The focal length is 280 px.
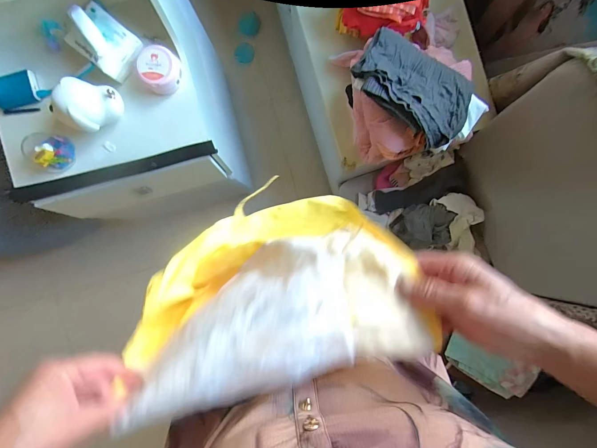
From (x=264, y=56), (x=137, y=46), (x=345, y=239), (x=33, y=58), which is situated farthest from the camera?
(x=264, y=56)

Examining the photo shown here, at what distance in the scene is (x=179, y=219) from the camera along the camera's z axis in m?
1.545

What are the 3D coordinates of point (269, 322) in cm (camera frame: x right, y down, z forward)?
(-2.7, 9.2, 26.2)

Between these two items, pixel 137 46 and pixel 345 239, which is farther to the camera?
pixel 137 46

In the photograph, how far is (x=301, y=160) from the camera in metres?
1.317

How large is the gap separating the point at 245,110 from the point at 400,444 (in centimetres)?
138.7

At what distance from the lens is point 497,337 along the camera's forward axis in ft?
0.689

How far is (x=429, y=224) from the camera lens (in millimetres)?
876

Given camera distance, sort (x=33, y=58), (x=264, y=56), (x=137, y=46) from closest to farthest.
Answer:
1. (x=137, y=46)
2. (x=33, y=58)
3. (x=264, y=56)

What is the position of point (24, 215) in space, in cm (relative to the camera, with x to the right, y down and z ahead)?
(-112.7, -3.3, 117.2)

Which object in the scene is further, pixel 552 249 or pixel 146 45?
pixel 552 249

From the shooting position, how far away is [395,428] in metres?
0.205

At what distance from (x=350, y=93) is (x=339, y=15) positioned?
0.894 ft

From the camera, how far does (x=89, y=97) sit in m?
0.629

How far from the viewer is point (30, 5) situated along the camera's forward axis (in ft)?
2.481

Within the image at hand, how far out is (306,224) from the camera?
43.4 cm

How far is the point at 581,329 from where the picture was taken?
204 millimetres

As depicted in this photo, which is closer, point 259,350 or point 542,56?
point 259,350

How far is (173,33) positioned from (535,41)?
3.275ft

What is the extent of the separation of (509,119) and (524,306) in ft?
2.659

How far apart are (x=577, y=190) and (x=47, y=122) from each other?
1.366 metres

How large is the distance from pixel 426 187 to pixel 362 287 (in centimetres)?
80.3

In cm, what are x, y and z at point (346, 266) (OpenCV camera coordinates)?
(4.9, 4.3, 28.1)
